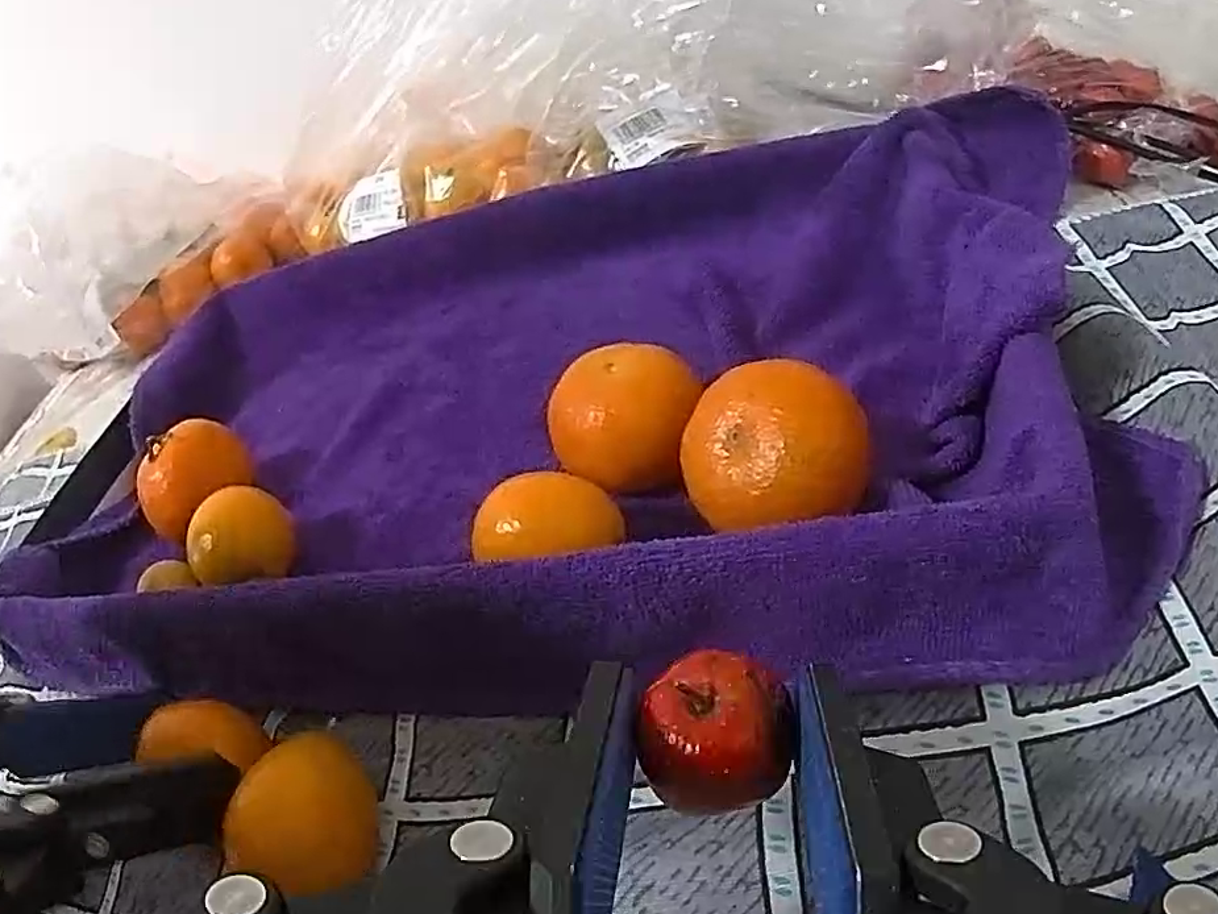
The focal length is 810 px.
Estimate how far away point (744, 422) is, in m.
0.168
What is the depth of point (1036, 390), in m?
0.154
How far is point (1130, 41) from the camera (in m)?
0.315
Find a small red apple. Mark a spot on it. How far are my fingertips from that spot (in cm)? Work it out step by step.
Where the fingertips would meet: pixel (720, 705), depth ≈ 12.9 cm
Small red apple: pixel (714, 731), depth ≈ 10.8 cm
Ahead = object depth - fingertip depth = 10.8 - 12.9 = -2.1 cm
Right of the fingertips ≈ -0.1 cm
Down from the fingertips ≈ -0.2 cm
Total distance = √(ahead² + right² + down²) = √((-2.1)² + (-0.1)² + (-0.2)²) = 2.1 cm
